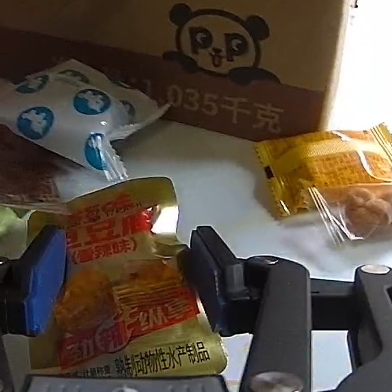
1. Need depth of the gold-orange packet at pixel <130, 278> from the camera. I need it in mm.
Around 136 millimetres.
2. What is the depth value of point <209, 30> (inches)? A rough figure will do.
I'd say 9 inches.
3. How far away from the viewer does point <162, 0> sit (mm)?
The depth is 215 millimetres.
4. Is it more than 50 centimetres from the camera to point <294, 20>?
no
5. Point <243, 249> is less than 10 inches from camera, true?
yes
